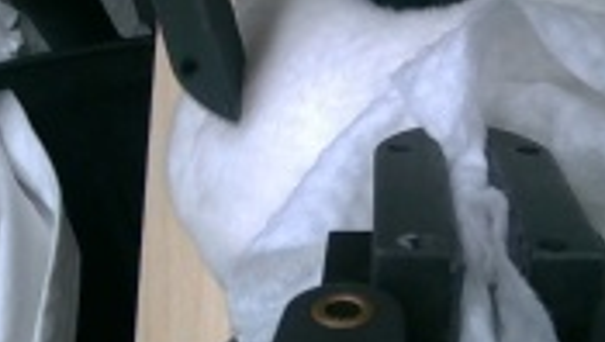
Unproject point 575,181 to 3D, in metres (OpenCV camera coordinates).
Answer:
(0.034, 0.001, 0.089)

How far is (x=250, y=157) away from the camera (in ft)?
0.379

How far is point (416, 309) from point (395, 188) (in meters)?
0.015

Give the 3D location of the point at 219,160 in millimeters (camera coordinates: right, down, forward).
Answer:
(-13, -2, 122)

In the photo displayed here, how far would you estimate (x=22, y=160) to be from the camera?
0.361 metres

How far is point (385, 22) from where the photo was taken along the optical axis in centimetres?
11.3

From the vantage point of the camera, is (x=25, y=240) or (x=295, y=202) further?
(x=25, y=240)

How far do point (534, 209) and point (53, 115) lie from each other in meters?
0.412

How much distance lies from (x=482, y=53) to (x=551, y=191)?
2.2 cm

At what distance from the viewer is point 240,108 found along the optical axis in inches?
4.69

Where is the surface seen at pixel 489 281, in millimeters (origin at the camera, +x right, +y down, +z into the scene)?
(20, 12, 80)

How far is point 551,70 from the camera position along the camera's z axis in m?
0.094

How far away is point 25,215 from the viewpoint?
1.131ft

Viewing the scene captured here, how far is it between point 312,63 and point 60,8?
1.523ft

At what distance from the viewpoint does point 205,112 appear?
12.6 centimetres

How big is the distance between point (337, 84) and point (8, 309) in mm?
252

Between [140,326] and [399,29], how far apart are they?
0.521 ft

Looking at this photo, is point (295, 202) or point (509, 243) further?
point (295, 202)

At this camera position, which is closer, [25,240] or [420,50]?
[420,50]

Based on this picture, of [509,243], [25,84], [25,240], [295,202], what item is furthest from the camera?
[25,84]

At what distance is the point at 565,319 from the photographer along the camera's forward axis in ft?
0.242

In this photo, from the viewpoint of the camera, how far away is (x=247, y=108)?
4.71 inches

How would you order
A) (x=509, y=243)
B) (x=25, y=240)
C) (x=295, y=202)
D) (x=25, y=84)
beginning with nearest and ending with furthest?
(x=509, y=243), (x=295, y=202), (x=25, y=240), (x=25, y=84)
